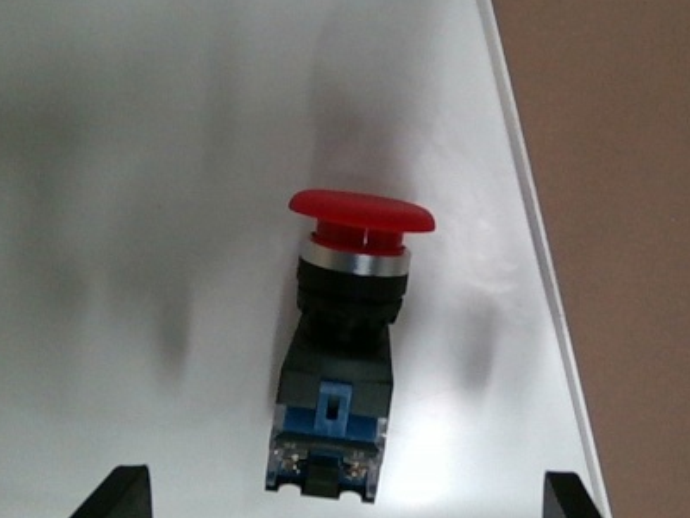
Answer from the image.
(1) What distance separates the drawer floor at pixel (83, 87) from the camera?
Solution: 0.22 metres
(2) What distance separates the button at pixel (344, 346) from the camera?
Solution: 0.18 metres
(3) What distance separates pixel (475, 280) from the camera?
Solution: 0.23 metres
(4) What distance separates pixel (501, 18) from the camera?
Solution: 0.32 metres
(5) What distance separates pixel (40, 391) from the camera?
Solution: 0.23 metres
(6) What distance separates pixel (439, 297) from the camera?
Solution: 0.23 metres
